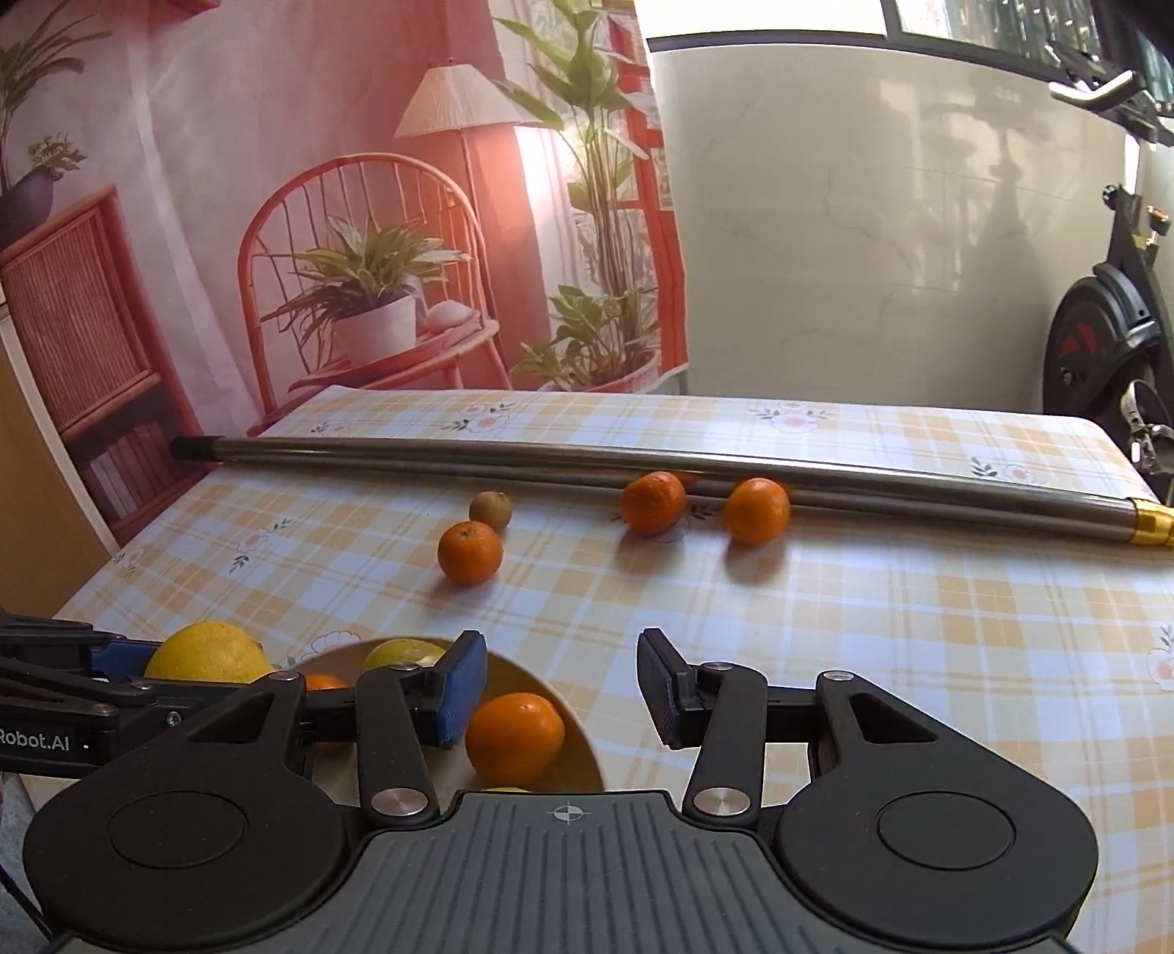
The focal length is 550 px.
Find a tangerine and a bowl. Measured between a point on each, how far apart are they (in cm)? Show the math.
Tangerine: pixel (654, 501), depth ≈ 30.6 cm
Bowl: pixel (577, 773), depth ≈ 18.4 cm
Difference in the image plane ≈ 11.1 cm
Depth difference = 30.6 − 18.4 = 12.2 cm
Straight-line distance = √(difference in the image plane² + depth difference²) = √(11.1² + 12.2²) = 16.5 cm
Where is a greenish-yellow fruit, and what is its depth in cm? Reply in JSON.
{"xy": [205, 650], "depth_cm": 15.9}
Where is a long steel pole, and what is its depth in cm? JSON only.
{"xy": [886, 492], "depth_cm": 28.2}
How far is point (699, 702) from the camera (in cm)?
9.8
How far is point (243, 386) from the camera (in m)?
0.69
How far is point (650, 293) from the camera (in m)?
1.11
